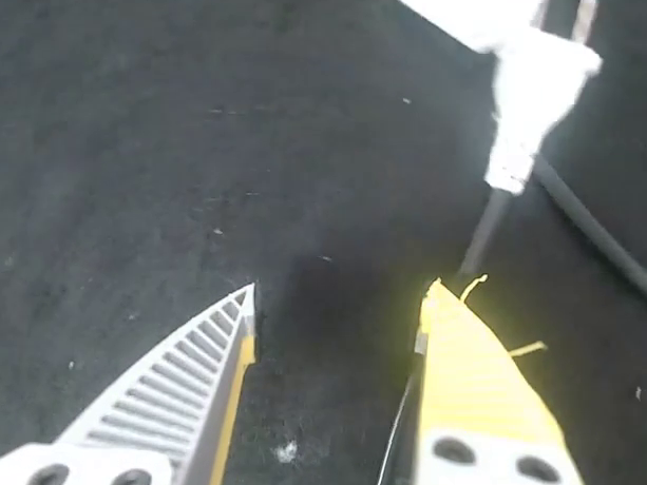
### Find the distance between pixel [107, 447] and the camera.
I'd estimate 0.076 m.

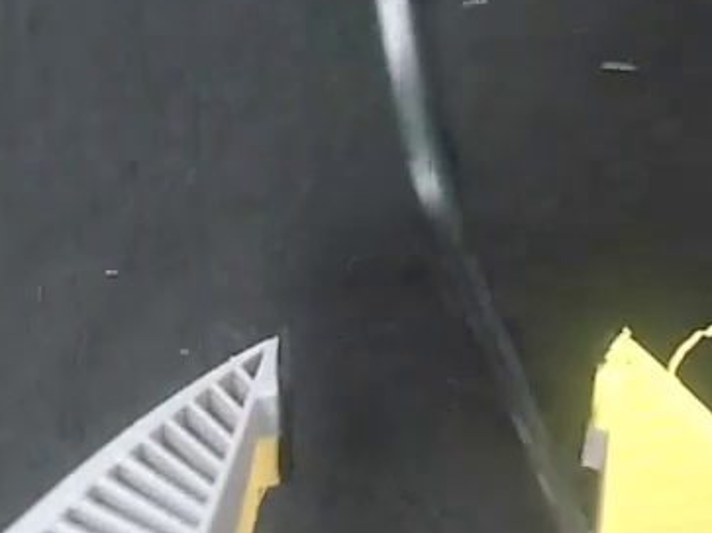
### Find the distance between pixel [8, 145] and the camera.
I'd estimate 0.147 m.

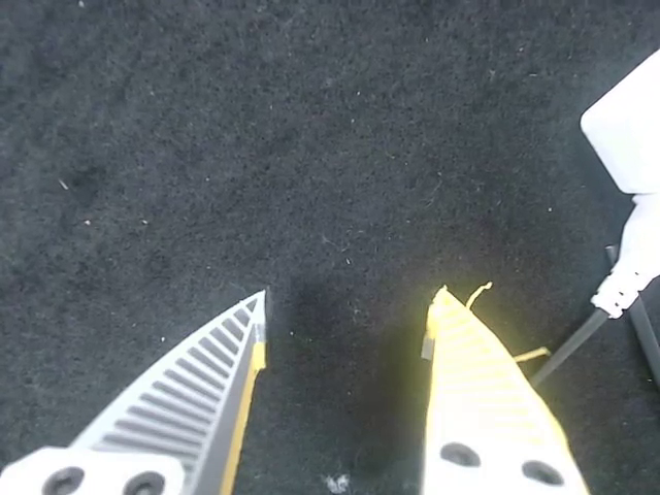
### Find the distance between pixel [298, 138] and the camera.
I'd estimate 0.136 m.

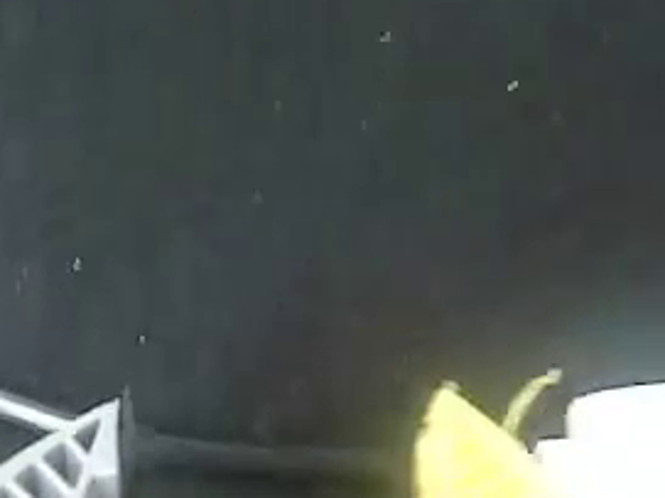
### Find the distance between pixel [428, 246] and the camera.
I'd estimate 0.217 m.

